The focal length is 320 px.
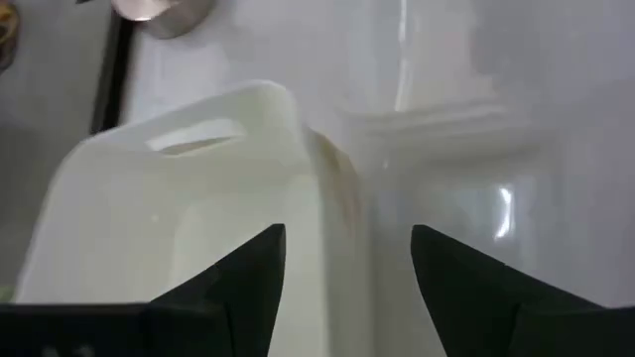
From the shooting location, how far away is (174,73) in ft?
1.17

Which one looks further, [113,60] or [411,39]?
[113,60]

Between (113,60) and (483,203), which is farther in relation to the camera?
(113,60)

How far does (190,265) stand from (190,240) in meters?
0.02

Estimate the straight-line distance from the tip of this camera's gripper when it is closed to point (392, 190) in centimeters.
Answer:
15.7

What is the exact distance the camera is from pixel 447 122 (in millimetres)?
252

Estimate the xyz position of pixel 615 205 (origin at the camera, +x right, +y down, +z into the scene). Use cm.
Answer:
(19.6, 1.6, 21.1)

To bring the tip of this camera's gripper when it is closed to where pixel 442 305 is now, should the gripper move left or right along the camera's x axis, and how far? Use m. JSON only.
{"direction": "right", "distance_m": 0.022}

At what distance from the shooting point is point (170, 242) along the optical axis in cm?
30.8

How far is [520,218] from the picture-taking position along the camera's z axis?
22.8cm

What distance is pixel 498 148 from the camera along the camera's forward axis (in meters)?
0.24

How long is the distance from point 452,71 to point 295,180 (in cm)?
15.7

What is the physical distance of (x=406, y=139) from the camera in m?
0.26

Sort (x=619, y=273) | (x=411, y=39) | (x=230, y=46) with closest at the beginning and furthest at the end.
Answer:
(x=619, y=273)
(x=411, y=39)
(x=230, y=46)

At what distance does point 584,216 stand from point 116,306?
0.27m

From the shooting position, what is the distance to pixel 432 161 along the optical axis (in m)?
0.25

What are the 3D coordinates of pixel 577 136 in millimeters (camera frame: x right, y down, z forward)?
(181, -32, 223)

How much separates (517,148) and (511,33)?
9.1cm

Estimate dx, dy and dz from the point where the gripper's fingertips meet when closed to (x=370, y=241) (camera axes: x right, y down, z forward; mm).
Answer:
(30, 29, 149)

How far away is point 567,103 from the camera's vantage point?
0.23m

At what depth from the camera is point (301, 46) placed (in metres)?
0.31

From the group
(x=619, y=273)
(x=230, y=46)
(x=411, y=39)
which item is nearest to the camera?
(x=619, y=273)

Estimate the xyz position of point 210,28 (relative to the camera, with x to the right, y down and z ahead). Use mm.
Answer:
(-120, -167, 349)

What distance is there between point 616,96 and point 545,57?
0.174 feet

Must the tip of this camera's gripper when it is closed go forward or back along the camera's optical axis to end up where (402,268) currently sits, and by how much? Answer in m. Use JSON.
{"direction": "forward", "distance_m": 0.139}

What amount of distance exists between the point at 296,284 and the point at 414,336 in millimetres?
100

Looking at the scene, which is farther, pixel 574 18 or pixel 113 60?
pixel 113 60
